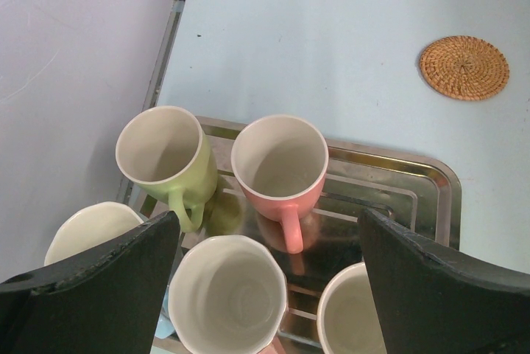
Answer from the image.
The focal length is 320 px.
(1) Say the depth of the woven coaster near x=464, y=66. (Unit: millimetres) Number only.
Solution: 407
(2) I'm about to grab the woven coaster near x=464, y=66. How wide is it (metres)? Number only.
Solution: 0.108
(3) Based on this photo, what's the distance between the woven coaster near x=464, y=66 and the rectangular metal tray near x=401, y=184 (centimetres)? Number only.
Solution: 19.3
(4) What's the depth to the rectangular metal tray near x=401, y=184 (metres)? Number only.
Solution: 0.352
